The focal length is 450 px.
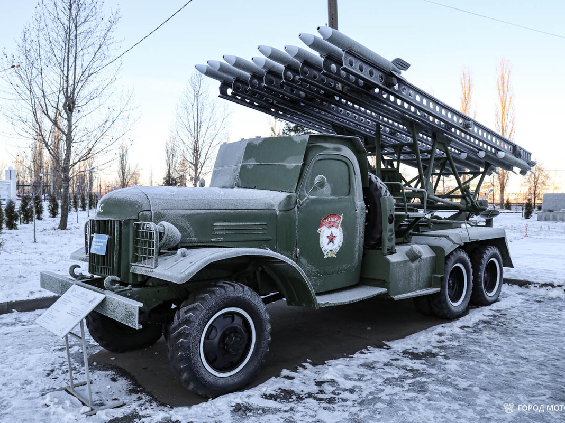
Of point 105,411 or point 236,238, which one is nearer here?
point 105,411

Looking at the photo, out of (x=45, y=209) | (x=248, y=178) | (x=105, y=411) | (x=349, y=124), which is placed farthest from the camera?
(x=45, y=209)

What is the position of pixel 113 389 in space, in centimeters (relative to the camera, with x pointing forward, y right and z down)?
(368, -137, 145)

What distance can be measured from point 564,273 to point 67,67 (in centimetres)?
1584

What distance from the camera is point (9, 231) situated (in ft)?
53.3

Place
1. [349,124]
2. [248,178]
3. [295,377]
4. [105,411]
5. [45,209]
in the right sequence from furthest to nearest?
[45,209] → [349,124] → [248,178] → [295,377] → [105,411]

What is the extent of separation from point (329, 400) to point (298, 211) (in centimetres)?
180

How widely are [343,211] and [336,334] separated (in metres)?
1.49

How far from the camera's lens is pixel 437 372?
4.03m

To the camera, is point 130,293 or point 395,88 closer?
point 130,293

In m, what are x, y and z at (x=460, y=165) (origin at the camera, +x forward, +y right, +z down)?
(7.95, 3.14, -0.82)

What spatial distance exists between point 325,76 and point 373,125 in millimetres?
2031

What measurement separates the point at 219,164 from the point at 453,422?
3.72 meters

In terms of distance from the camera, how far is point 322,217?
469cm

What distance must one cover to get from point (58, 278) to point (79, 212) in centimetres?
3220

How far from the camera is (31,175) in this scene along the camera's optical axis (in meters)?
38.8

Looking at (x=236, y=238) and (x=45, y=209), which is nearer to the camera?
(x=236, y=238)

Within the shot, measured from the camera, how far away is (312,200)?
4619 millimetres

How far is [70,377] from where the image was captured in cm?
350

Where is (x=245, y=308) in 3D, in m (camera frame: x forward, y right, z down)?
(3.72, -0.30, 0.79)

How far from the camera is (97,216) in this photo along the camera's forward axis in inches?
164

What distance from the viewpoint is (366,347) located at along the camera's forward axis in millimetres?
4791

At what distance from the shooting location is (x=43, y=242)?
496 inches
